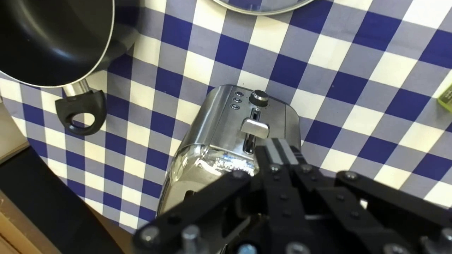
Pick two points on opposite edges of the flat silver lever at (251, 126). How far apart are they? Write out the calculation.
Actual span ≈ 2.9 cm
Edge pixels: (242, 124), (268, 132)
Span in the image = √((268 - 242)² + (132 - 124)²) = 27 px
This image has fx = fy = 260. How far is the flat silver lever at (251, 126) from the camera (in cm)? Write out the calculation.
Depth = focal length · actual span / span in the image = 260 · 2.9 / 27 = 27.9 cm
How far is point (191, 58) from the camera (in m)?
0.402
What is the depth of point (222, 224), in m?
0.111
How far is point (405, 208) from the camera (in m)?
0.101
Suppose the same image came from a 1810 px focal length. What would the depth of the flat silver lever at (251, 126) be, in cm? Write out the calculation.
Depth = focal length · actual span / span in the image = 1810 · 2.9 / 27 = 194.4 cm
